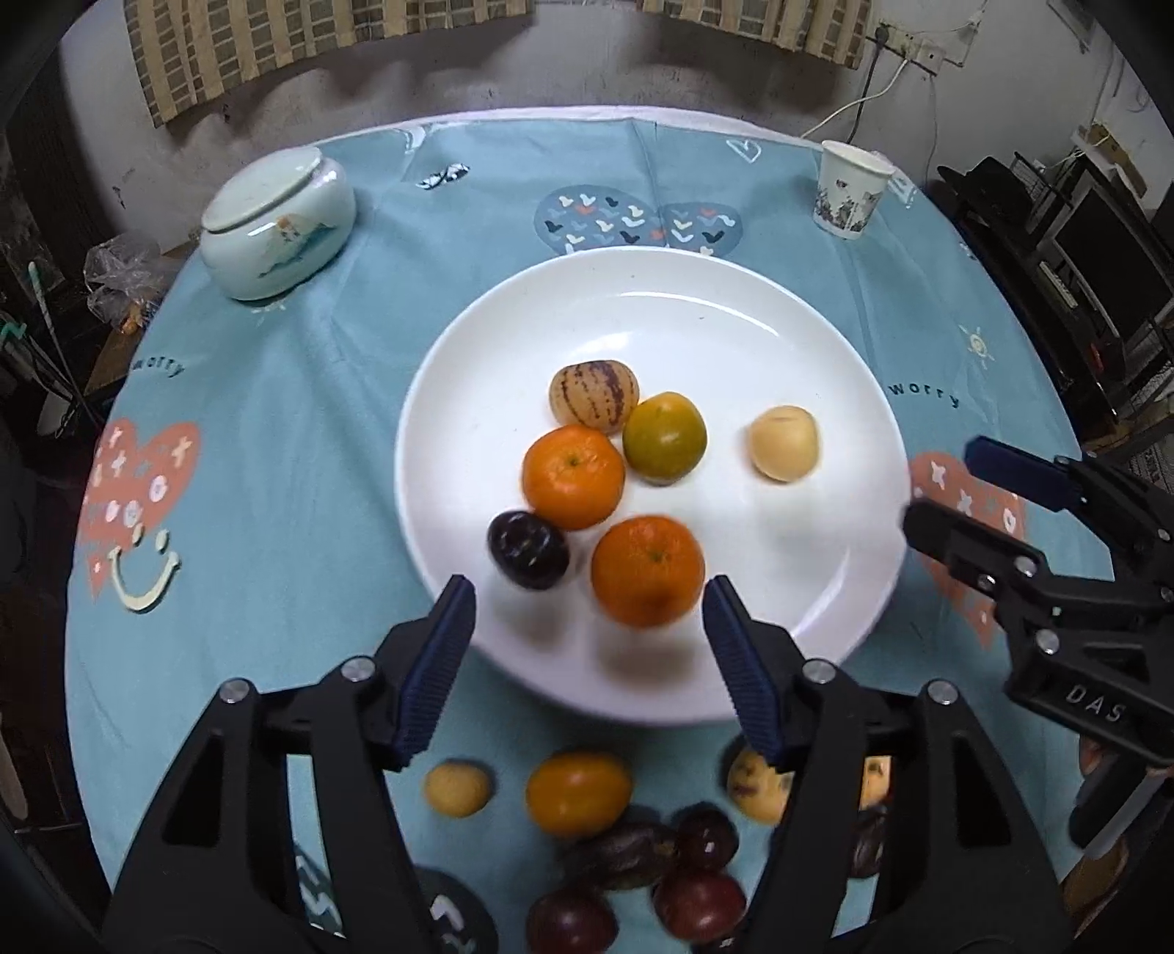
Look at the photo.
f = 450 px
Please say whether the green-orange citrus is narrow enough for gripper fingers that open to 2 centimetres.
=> nope
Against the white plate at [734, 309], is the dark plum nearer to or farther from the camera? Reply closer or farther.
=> closer
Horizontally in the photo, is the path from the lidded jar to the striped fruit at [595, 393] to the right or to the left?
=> right
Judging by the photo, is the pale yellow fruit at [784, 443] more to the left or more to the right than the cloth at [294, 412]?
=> right
